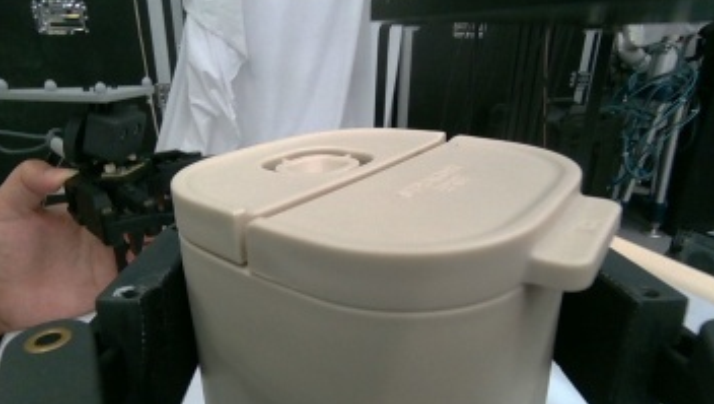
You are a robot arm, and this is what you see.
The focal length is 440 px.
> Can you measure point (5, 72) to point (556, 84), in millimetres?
About 2250 mm.
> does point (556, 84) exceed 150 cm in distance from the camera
Yes.
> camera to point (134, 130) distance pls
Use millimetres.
About 290 mm.
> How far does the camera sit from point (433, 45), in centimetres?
About 189.2 cm.
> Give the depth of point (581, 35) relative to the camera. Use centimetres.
About 216.1 cm.
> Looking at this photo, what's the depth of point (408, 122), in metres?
About 1.950 m.
